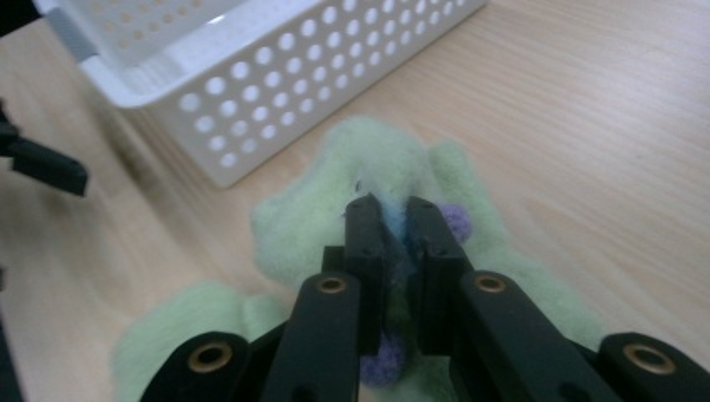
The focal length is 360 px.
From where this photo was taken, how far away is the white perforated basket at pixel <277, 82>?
The picture puts the white perforated basket at pixel <277, 82> at a depth of 20.3 cm.
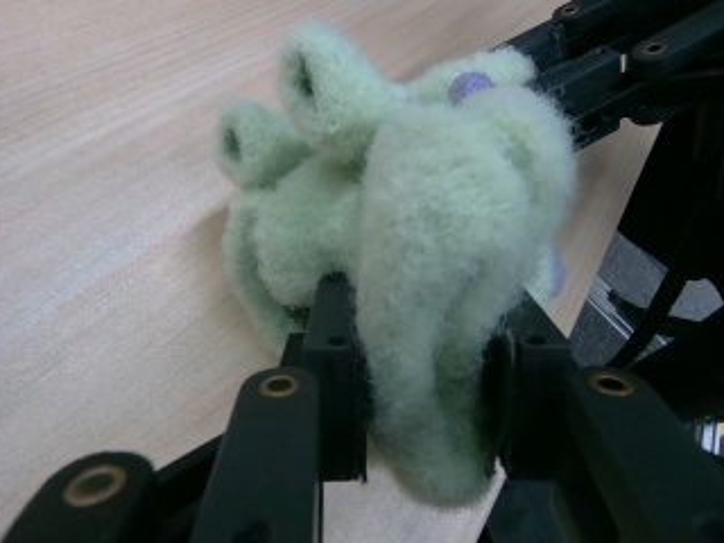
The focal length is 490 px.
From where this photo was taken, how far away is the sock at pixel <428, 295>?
The picture puts the sock at pixel <428, 295> at a depth of 6.8 cm.
